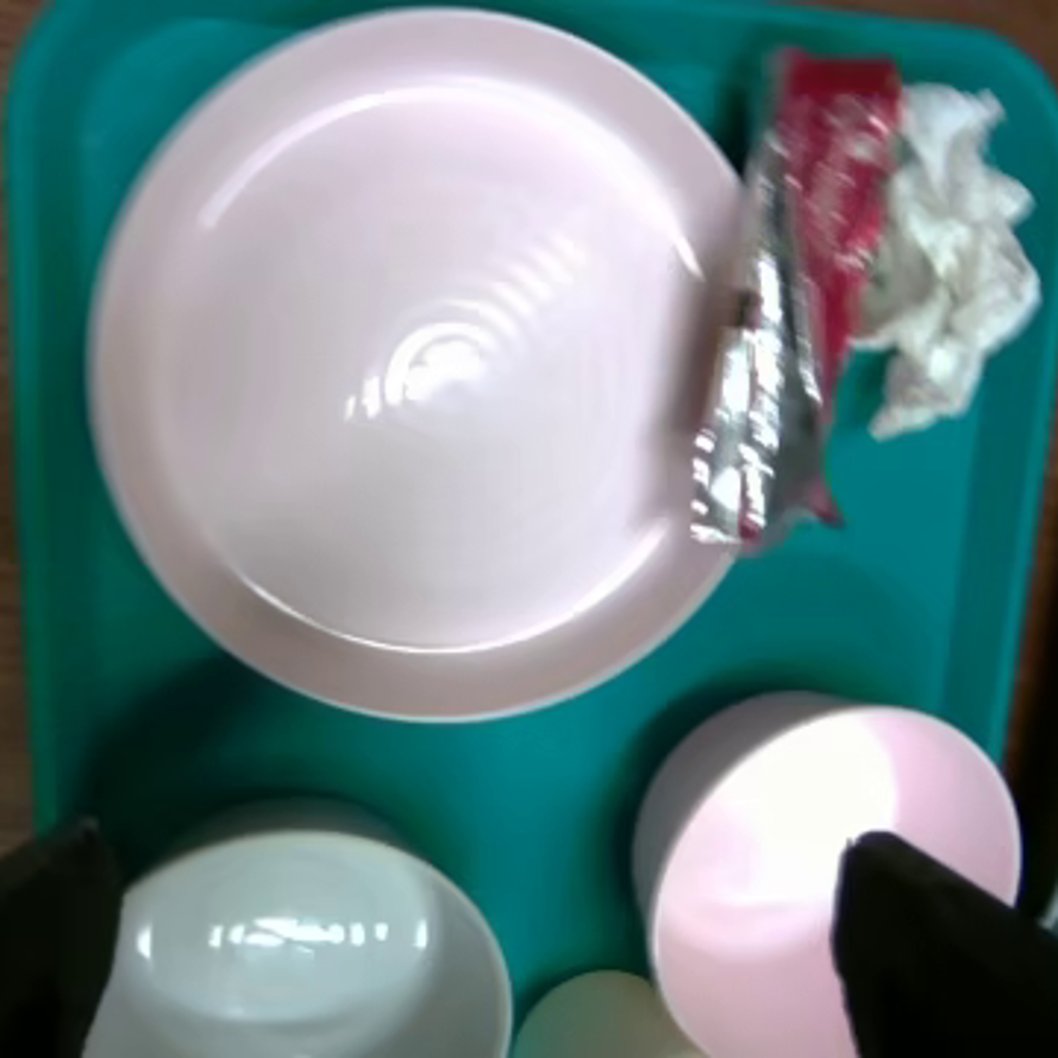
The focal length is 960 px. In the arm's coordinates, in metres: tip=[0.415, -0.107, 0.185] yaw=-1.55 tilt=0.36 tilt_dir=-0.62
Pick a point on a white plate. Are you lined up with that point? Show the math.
White plate: pixel (430, 218)
Spot straight below the gripper: (338, 541)
Offset right in the picture ≈ 0.026 m
Offset up in the picture ≈ 0.088 m
Picture right, in the arm's axes = (cos(yaw), sin(yaw)) = (cos(-1.55), sin(-1.55)) = (0.021, -1.000)
Picture up, in the arm's axes = (-sin(yaw), cos(yaw)) = (1.000, 0.021)
Move = offset right × picture right + offset up × picture up = 0.026 × (0.021, -1.000) + 0.088 × (1.000, 0.021) = (0.089, -0.024) m
New position = tip + move = (0.415, -0.107) + (0.089, -0.024) = (0.504, -0.131) m
Length of the move = √(0.089² + (-0.024)²) = 0.092 m
Lined up (within 0.02 m)? 0.092 ≥ 0.02, so no
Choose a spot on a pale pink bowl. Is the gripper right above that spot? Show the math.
Pale pink bowl: pixel (809, 768)
Spot straight below the gripper: (338, 541)
Offset right in the picture ≈ 0.154 m
Offset up in the picture ≈ -0.081 m
Picture right, in the arm's axes = (cos(yaw), sin(yaw)) = (cos(-1.55), sin(-1.55)) = (0.021, -1.000)
Picture up, in the arm's axes = (-sin(yaw), cos(yaw)) = (1.000, 0.021)
Move = offset right × picture right + offset up × picture up = 0.154 × (0.021, -1.000) + (-0.081) × (1.000, 0.021) = (-0.078, -0.156) m
New position = tip + move = (0.415, -0.107) + (-0.078, -0.156) = (0.337, -0.263) m
Length of the move = √((-0.078)² + (-0.156)²) = 0.174 m
Lined up (within 0.02 m)? 0.174 ≥ 0.02, so no
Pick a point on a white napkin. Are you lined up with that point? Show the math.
White napkin: pixel (953, 298)
Spot straight below the gripper: (338, 541)
Offset right in the picture ≈ 0.177 m
Offset up in the picture ≈ 0.071 m
Picture right, in the arm's axes = (cos(yaw), sin(yaw)) = (cos(-1.55), sin(-1.55)) = (0.021, -1.000)
Picture up, in the arm's axes = (-sin(yaw), cos(yaw)) = (1.000, 0.021)
Move = offset right × picture right + offset up × picture up = 0.177 × (0.021, -1.000) + 0.071 × (1.000, 0.021) = (0.075, -0.176) m
New position = tip + move = (0.415, -0.107) + (0.075, -0.176) = (0.490, -0.283) m
Length of the move = √(0.075² + (-0.176)²) = 0.191 m
Lined up (within 0.02 m)? 0.191 ≥ 0.02, so no
